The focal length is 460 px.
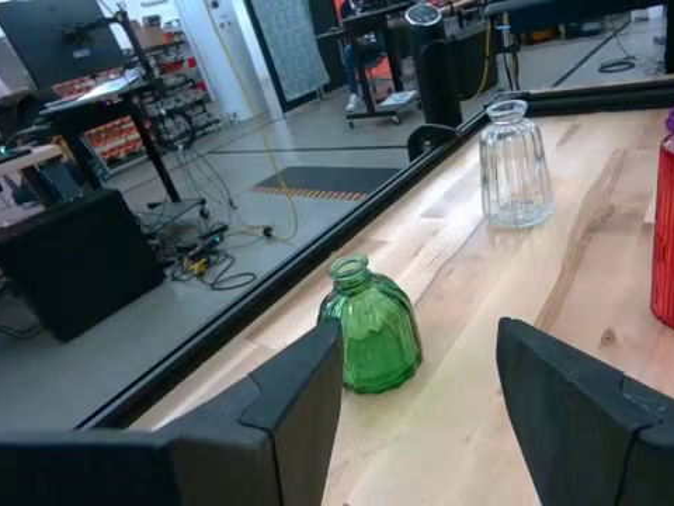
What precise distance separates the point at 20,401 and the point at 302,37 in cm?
498.7

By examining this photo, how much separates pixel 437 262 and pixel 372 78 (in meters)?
4.621

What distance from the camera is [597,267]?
1.091 ft

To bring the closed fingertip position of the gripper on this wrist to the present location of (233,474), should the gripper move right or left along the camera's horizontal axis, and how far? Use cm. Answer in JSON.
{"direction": "left", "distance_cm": 3.1}

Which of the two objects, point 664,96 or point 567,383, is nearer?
point 567,383

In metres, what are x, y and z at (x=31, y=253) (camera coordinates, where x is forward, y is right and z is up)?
(2.259, -1.423, -0.004)

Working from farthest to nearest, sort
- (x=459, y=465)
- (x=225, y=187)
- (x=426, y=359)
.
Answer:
(x=225, y=187) → (x=426, y=359) → (x=459, y=465)

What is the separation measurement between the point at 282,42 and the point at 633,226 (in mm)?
5926

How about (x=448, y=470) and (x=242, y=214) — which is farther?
(x=242, y=214)

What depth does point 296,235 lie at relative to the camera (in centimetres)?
272.4

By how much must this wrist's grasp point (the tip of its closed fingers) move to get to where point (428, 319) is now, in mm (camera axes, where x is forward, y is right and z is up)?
(234, 50, -31)

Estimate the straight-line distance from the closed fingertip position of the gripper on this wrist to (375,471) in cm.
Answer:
16.9

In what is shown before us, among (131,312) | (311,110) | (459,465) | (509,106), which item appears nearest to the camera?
(459,465)

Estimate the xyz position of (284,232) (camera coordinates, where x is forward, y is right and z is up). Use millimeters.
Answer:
(2816, -312, 123)

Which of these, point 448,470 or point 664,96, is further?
point 664,96

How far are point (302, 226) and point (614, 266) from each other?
2.512 meters

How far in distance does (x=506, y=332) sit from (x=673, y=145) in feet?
0.661

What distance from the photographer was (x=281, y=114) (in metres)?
6.067

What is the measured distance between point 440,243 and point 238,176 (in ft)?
12.824

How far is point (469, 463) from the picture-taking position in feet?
0.757

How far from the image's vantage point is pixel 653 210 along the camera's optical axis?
0.376 meters

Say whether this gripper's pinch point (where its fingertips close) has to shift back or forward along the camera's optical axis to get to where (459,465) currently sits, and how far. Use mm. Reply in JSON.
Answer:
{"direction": "forward", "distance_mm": 123}

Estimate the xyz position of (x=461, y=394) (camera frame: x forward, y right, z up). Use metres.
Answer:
(0.272, 0.076, -0.087)

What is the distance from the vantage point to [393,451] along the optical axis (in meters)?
0.252

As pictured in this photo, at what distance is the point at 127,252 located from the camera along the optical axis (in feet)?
8.357

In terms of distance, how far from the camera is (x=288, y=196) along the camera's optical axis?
334.8 centimetres

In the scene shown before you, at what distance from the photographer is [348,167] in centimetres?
351.1
